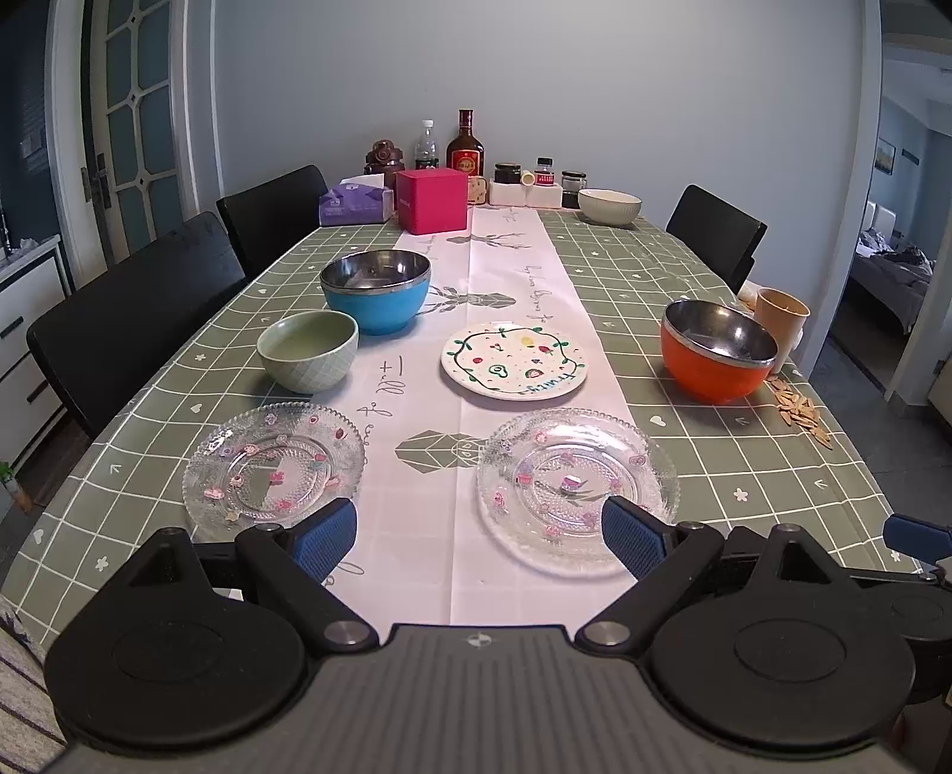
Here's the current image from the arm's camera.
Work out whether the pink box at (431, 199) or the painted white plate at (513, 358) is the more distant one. The pink box
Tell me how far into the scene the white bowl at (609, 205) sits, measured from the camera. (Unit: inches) 35 inches
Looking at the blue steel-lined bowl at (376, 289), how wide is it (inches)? 4 inches
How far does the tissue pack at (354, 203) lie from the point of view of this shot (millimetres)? 866 millimetres
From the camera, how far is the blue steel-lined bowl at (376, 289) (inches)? 17 inches
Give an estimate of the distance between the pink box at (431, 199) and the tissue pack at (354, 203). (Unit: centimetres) 19 centimetres
